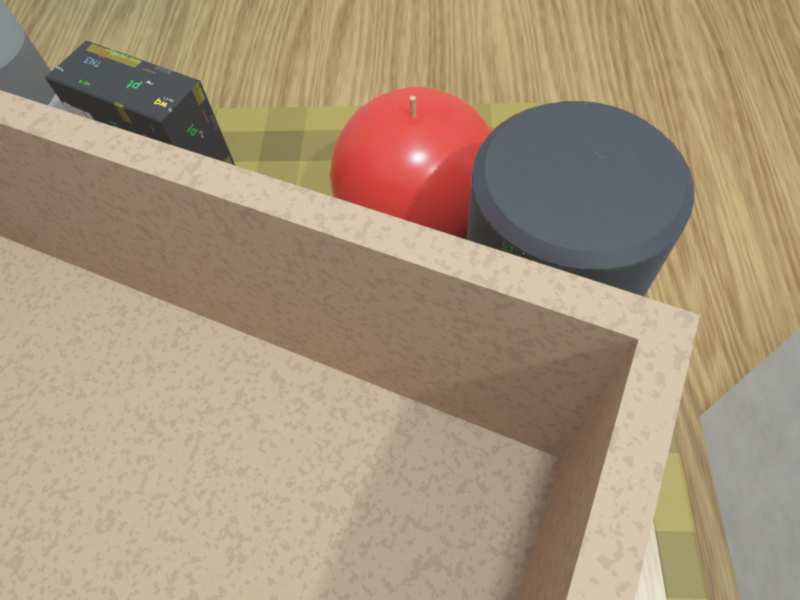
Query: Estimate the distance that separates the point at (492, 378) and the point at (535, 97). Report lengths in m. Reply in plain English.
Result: My estimate is 1.12 m.
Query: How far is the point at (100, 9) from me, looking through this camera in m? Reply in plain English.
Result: 1.45 m or so.
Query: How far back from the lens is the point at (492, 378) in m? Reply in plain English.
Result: I'd say 0.22 m.
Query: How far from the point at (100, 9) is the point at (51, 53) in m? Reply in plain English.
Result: Roughly 0.17 m.
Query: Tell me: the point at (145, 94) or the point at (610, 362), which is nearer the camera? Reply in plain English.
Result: The point at (610, 362), by the look of it.
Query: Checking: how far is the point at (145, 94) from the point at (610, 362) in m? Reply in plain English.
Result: My estimate is 0.24 m.
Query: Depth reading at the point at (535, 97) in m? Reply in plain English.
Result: Somewhere near 1.23 m.
